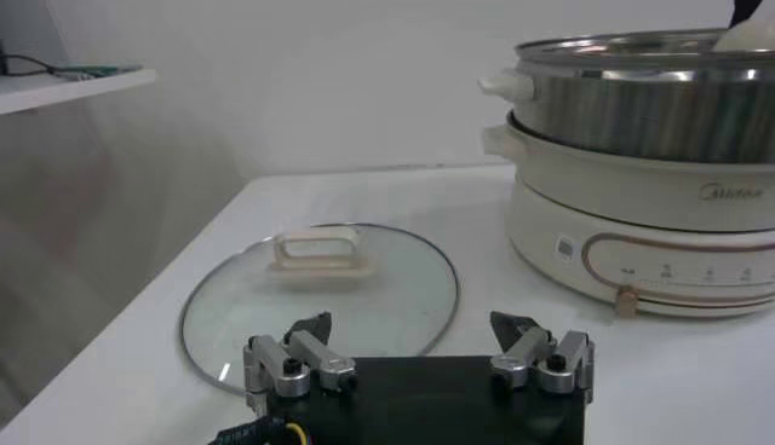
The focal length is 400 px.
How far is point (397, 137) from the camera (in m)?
0.727
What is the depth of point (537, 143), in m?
0.362
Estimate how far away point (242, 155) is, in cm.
75.9
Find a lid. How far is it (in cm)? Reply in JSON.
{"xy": [365, 272], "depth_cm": 40.1}
